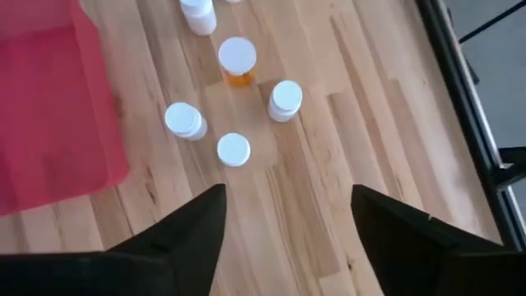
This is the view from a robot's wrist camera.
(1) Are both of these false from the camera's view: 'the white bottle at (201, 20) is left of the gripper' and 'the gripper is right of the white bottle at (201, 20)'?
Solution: no
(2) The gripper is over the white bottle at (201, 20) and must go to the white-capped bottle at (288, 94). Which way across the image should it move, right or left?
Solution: right
